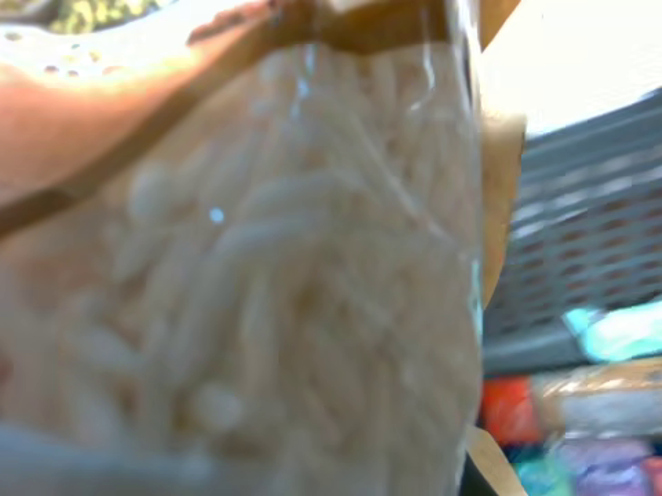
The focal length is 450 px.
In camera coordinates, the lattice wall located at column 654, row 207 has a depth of 14 inches.
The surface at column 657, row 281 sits 16 inches from the camera.
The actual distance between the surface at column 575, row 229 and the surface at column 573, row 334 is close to 5 inches.
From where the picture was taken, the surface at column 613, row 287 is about 16 inches away.
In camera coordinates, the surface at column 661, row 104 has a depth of 13 inches.
